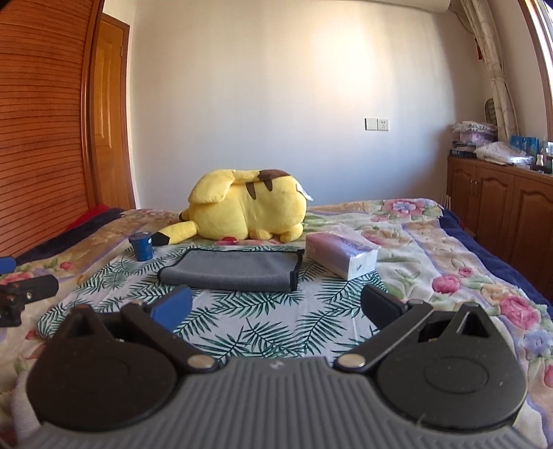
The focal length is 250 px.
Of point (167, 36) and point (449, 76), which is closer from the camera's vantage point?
point (449, 76)

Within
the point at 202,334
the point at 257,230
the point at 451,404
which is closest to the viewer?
the point at 451,404

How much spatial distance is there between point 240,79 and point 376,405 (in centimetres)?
187.7

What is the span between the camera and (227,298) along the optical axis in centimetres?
44.5

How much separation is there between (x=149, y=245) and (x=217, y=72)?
1494 mm

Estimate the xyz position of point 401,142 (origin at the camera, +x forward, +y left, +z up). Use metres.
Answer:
(1.567, -0.862, 0.580)

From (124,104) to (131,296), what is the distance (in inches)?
73.14

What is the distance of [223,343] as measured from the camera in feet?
1.09

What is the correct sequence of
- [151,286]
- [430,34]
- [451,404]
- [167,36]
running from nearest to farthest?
[451,404]
[151,286]
[430,34]
[167,36]

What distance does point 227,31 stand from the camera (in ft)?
4.75

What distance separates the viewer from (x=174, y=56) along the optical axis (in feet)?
5.02

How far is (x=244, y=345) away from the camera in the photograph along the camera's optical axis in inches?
12.96

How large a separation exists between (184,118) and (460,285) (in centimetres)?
188.6

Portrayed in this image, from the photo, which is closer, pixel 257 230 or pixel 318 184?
pixel 257 230

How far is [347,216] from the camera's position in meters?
0.94

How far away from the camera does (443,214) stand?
0.86 metres

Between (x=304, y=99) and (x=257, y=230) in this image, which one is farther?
(x=304, y=99)

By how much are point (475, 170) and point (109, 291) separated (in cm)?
181.3

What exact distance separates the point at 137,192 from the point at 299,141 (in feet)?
4.49

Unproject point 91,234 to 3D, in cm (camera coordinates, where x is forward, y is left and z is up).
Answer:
(74.0, 66.5, -2.9)

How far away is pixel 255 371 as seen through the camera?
5.3 centimetres

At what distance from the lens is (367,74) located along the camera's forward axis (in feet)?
4.77

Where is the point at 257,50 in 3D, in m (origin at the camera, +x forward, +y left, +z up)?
(1.485, 0.138, 1.230)
